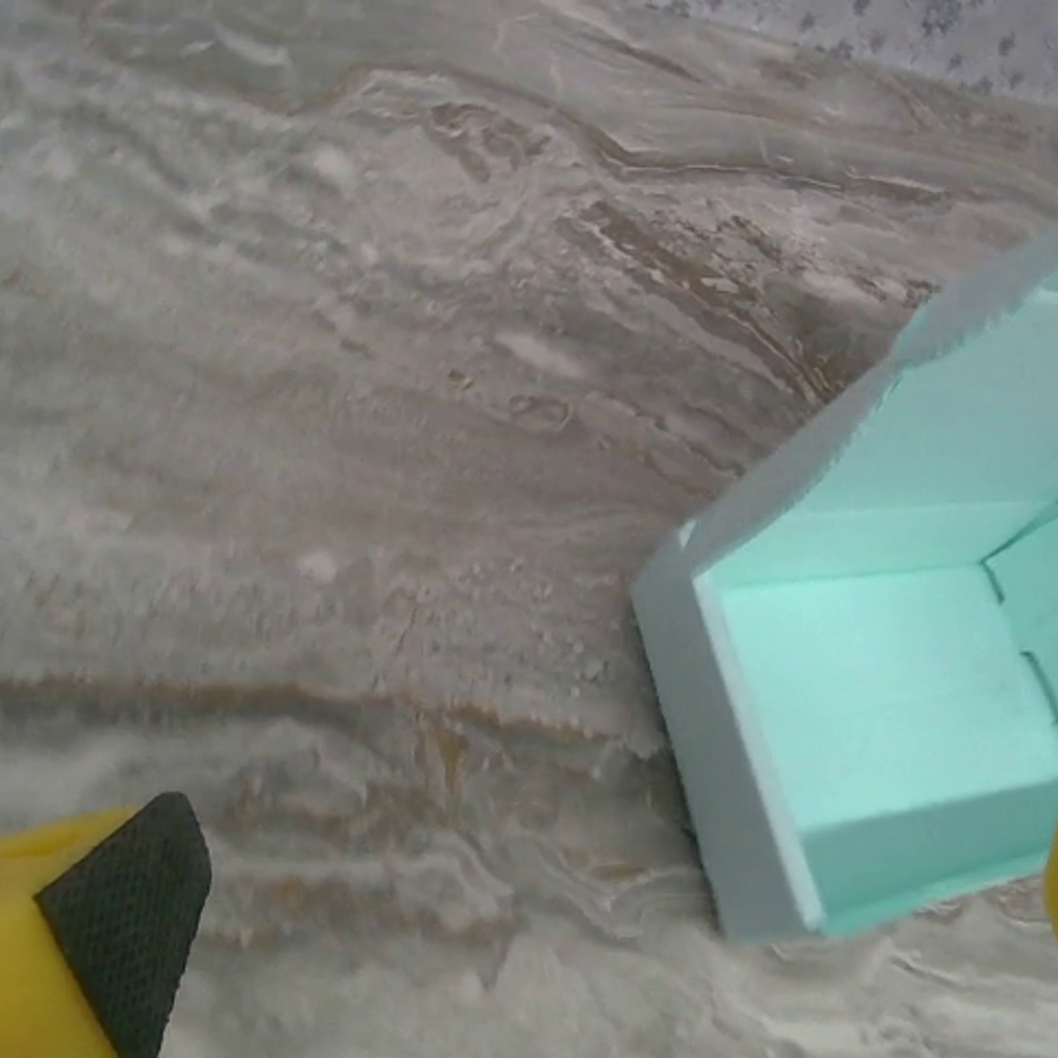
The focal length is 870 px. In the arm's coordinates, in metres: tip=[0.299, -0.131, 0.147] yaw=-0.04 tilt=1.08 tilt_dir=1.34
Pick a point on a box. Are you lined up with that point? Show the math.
Box: at (891, 706)
Where the gripper would land if it went straight down: (423, 995)
Gap right in the picture ≈ 0.135 m
Gap up in the picture ≈ 0.085 m
Picture right, in the arm's axes = (cos(yaw), sin(yaw)) = (cos(-0.04), sin(-0.04)) = (0.999, -0.040)
Picture up, in the arm's axes = (-sin(yaw), cos(yaw)) = (0.040, 0.999)
Move = gap right * picture right + gap up * picture up = 0.135 * (0.999, -0.040) + 0.085 * (0.040, 0.999) = (0.138, 0.080) m
Goal = tip + move = (0.299, -0.131) + (0.138, 0.080) = (0.437, -0.051) m
Distance to move = sqrt(0.138^2 + 0.080^2) = 0.160 m
Lined up (within 0.02 m)? 0.160 >= 0.02, so no
